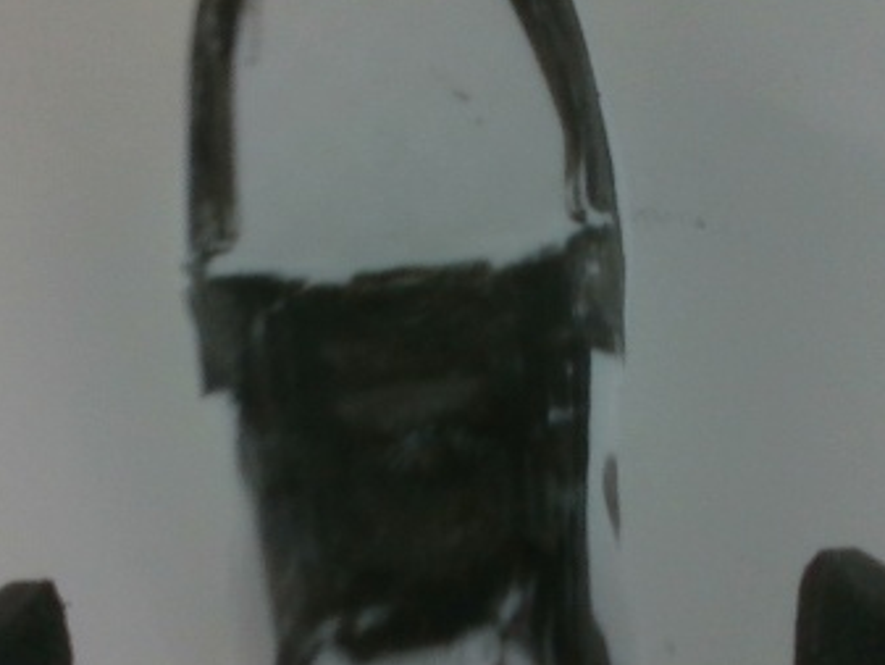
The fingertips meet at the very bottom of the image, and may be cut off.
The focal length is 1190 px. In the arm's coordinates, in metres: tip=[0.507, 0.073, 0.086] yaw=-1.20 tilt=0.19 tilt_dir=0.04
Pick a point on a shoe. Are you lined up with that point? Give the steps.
Shoe: pixel (405, 379)
Spot straight below the gripper: (435, 627)
Gap right in the picture ~ -0.003 m
Gap up in the picture ~ 0.026 m
Picture right, in the arm's axes = (cos(yaw), sin(yaw)) = (cos(-1.20), sin(-1.20)) = (0.362, -0.932)
Picture up, in the arm's axes = (-sin(yaw), cos(yaw)) = (0.932, 0.362)
Move = gap right * picture right + gap up * picture up = -0.003 * (0.362, -0.932) + 0.026 * (0.932, 0.362) = (0.023, 0.012) m
New position = tip + move = (0.507, 0.073) + (0.023, 0.012) = (0.530, 0.085) m
Length of the move = sqrt(0.023**2 + 0.012**2) = 0.026 m
Lined up (within 0.02 m)? 0.026 >= 0.02, so no
